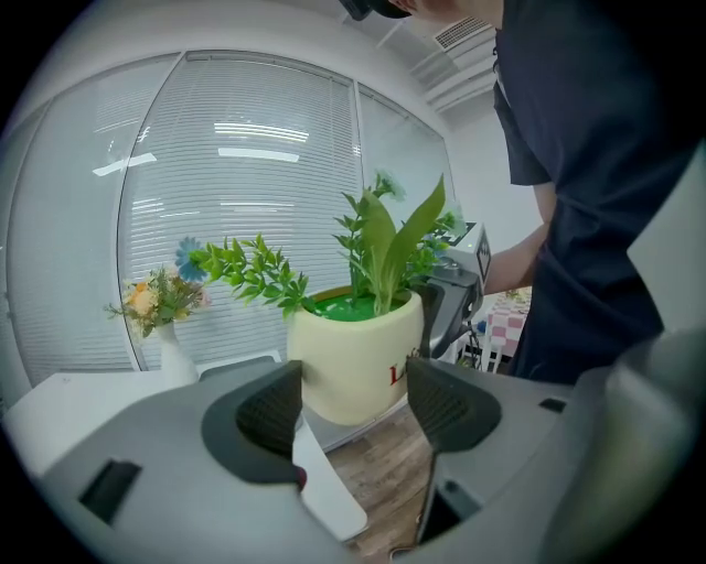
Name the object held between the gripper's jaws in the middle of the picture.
A potted artificial plant

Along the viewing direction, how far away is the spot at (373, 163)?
Approximately 77.2 centimeters.

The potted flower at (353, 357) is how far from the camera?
Estimated at 7.8 centimeters.

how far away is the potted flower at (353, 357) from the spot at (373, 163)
Looks like 97.5 centimeters.

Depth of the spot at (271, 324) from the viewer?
57.3 centimeters.

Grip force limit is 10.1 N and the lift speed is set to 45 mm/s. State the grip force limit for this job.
The grip force limit is 10.1 N.

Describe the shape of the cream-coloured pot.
It is rounded, with bulging sides and an open top.

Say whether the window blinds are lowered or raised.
Lowered

